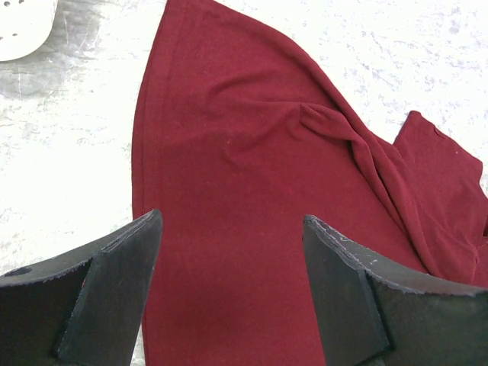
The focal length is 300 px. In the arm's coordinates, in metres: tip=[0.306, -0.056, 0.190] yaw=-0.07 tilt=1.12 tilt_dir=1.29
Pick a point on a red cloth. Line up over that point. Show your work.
Red cloth: pixel (249, 144)
Spot straight below the gripper: (172, 231)
Gap right in the image: about 0.083 m
Gap up in the image: about 0.103 m
Image right, in the arm's axes = (cos(yaw), sin(yaw)) = (cos(-0.07), sin(-0.07)) = (0.998, -0.070)
Image up, in the arm's axes = (-sin(yaw), cos(yaw)) = (0.070, 0.998)
Move = gap right * image right + gap up * image up = 0.083 * (0.998, -0.070) + 0.103 * (0.070, 0.998) = (0.090, 0.097) m
Target = tip + move = (0.306, -0.056) + (0.090, 0.097) = (0.396, 0.041) m
Distance to move = sqrt(0.090^2 + 0.097^2) = 0.132 m
Lined up already (within 0.02 m)? 0.132 >= 0.02, so no
